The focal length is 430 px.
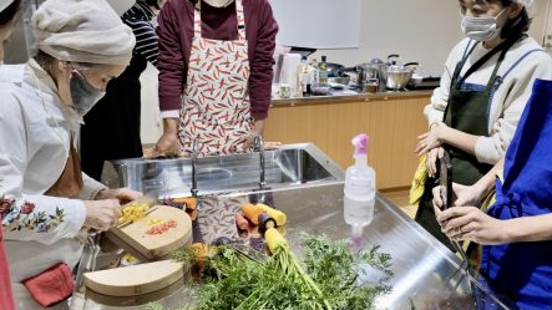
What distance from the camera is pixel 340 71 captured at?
3.87m

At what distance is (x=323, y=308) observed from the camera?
783 mm

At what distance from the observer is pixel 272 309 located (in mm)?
762

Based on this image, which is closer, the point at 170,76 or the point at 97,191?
the point at 97,191

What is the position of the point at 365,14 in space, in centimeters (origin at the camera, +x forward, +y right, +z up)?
(463, 97, 153)

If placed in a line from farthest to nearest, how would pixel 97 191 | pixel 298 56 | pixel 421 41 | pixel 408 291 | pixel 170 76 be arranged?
pixel 421 41 > pixel 298 56 > pixel 170 76 > pixel 97 191 > pixel 408 291

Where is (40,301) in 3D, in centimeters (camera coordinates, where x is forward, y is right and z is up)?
(102, -54, -34)

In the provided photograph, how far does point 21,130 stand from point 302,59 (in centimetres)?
268

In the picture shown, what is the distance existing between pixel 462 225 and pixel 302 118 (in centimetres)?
224

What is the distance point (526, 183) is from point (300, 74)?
2361mm

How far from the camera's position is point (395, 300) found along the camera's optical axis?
0.95 m

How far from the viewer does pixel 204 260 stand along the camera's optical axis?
102 centimetres

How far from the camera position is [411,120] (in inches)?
134

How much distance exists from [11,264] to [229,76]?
3.65 ft

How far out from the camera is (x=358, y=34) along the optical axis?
184 inches

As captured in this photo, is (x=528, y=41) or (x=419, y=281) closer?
(x=419, y=281)

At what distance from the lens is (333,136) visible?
330cm

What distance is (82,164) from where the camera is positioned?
2219 mm

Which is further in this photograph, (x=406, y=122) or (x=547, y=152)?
(x=406, y=122)

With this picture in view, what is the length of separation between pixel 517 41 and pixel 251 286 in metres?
1.22

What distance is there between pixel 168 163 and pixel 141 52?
2.40ft

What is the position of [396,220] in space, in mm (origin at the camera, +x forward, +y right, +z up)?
(1265, 349, -189)

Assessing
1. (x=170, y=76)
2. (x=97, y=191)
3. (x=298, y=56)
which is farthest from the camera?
(x=298, y=56)
